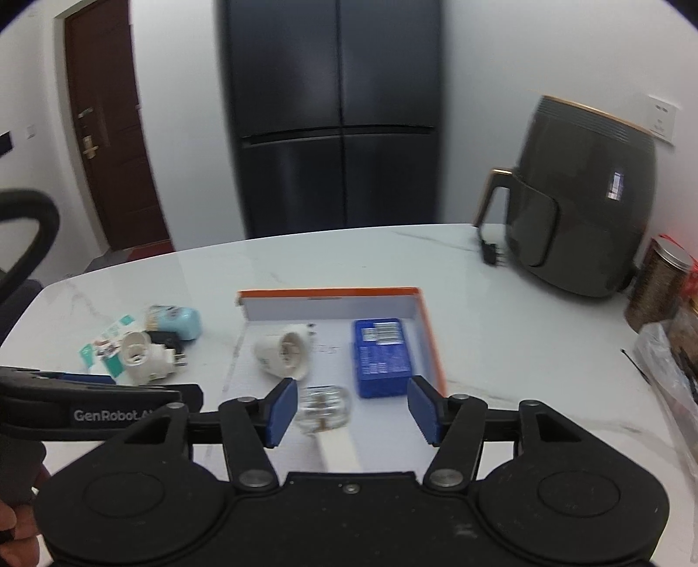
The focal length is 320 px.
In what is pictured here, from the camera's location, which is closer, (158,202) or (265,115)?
(265,115)

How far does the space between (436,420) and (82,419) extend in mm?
131

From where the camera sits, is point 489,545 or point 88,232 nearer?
point 489,545

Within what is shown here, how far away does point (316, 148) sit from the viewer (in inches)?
47.31

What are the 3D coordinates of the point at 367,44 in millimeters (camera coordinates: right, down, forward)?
(61, -1008, 959)

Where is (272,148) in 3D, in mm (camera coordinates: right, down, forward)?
(-318, -629, 1170)

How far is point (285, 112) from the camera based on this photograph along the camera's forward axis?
109.5cm

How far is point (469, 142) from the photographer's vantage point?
1.089 m

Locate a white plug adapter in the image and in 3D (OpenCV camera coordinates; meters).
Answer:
(284, 350), at (-0.067, 0.045, 0.322)

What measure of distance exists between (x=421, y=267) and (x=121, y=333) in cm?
47.1

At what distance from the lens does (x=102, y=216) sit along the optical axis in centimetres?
193.2

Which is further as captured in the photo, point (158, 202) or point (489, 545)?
point (158, 202)

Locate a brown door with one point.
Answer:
(113, 131)

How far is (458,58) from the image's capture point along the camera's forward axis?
0.946m

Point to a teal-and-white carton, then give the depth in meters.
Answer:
(102, 346), 0.352 meters

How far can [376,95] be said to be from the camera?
1099 mm

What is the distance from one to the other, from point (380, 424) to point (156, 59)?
4.572 feet

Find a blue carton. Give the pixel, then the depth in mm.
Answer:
(381,358), 330 mm

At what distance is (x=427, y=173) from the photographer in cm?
133.4

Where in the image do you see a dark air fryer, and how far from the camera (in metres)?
(584, 196), 0.350 metres

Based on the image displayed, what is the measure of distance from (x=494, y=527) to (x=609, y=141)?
0.480m

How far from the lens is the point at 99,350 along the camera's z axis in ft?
1.135

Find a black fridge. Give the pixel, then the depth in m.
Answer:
(331, 114), 1.128 m
